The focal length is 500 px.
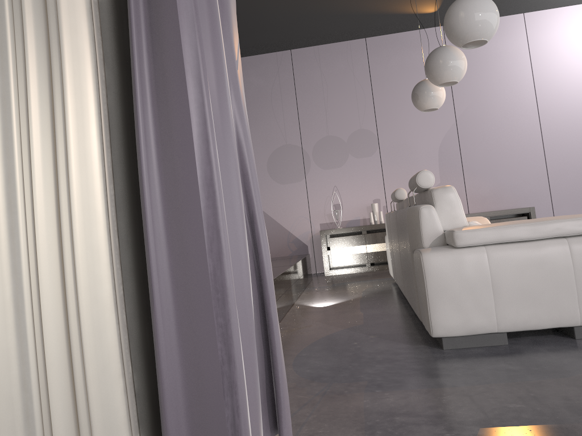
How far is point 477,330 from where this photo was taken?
224cm

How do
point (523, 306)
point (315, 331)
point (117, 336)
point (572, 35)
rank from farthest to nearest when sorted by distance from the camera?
1. point (572, 35)
2. point (315, 331)
3. point (523, 306)
4. point (117, 336)

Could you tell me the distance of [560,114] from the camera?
6260 millimetres

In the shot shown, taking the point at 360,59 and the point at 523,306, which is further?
the point at 360,59

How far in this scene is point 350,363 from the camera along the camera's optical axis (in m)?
2.23

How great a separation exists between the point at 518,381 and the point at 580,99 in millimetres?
5580

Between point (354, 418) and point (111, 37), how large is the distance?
132cm

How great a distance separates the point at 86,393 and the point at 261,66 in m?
6.33

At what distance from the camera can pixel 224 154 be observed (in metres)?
1.04

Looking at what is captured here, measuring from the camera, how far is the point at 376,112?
656cm

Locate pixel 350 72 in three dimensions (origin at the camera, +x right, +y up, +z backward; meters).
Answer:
(0.79, 1.59, -6.63)

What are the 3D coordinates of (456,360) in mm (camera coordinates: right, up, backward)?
(689, -698, -2094)

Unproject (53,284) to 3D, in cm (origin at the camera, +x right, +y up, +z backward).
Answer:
(-35, -13, -74)

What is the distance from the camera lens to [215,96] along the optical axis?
1.05m

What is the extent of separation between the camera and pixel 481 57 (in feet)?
21.1

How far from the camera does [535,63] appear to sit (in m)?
6.33

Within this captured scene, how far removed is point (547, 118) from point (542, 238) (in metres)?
4.71

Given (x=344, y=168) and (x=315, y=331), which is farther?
(x=344, y=168)

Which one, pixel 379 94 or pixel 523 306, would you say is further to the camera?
pixel 379 94

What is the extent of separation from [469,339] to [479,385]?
0.51 m

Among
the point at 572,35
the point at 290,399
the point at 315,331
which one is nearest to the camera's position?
the point at 290,399

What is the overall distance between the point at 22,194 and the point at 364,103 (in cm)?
619

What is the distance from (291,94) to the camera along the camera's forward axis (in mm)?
6716
